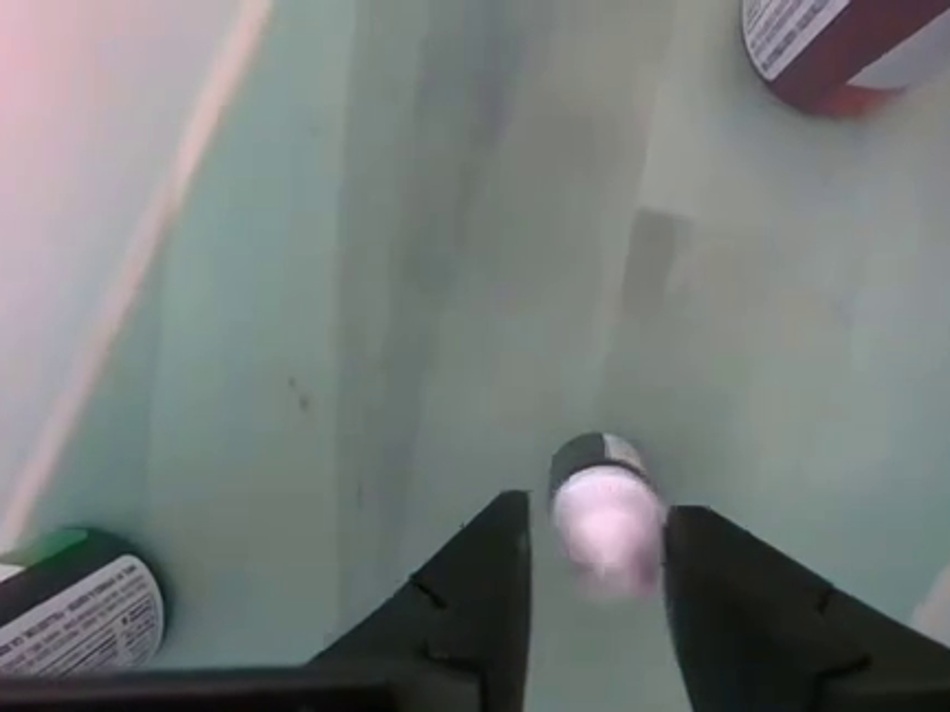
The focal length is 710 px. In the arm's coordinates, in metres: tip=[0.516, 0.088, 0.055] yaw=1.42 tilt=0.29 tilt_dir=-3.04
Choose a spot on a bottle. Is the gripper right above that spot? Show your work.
Bottle: pixel (603, 510)
Spot straight below the gripper: (606, 526)
Error right in the picture ≈ -0.001 m
Error up in the picture ≈ 0.004 m
Picture right, in the arm's axes = (cos(yaw), sin(yaw)) = (cos(1.42), sin(1.42)) = (0.150, 0.989)
Picture up, in the arm's axes = (-sin(yaw), cos(yaw)) = (-0.989, 0.150)
Move = error right * picture right + error up * picture up = -0.001 * (0.150, 0.989) + 0.004 * (-0.989, 0.150) = (-0.004, 0.000) m
Goal = tip + move = (0.516, 0.088) + (-0.004, 0.000) = (0.512, 0.088) m
Distance to move = sqrt((-0.004)^2 + 0.000^2) = 0.004 m
Lined up (within 0.02 m)? 0.004 < 0.02, so yes
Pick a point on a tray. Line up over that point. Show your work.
Tray: pixel (491, 264)
Spot straight below the gripper: (606, 526)
Error right in the picture ≈ -0.022 m
Error up in the picture ≈ 0.043 m
Picture right, in the arm's axes = (cos(yaw), sin(yaw)) = (cos(1.42), sin(1.42)) = (0.150, 0.989)
Picture up, in the arm's axes = (-sin(yaw), cos(yaw)) = (-0.989, 0.150)
Move = error right * picture right + error up * picture up = -0.022 * (0.150, 0.989) + 0.043 * (-0.989, 0.150) = (-0.046, -0.015) m
Goal = tip + move = (0.516, 0.088) + (-0.046, -0.015) = (0.470, 0.073) m
Distance to move = sqrt((-0.046)^2 + (-0.015)^2) = 0.048 m
Lined up before moving (within 0.02 m)? 0.048 >= 0.02, so no
